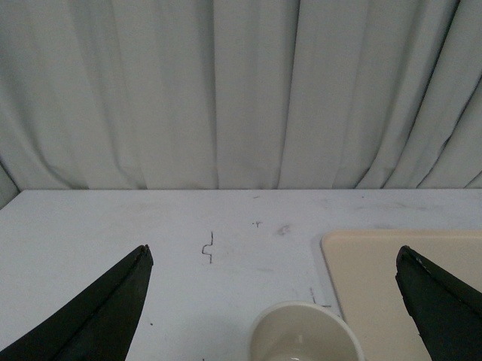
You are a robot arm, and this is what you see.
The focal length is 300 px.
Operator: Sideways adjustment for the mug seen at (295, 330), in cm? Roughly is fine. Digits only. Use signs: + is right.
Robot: +5
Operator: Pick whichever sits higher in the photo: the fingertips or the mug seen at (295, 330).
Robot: the fingertips
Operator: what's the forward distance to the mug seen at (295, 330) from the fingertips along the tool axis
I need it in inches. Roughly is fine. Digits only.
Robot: 4
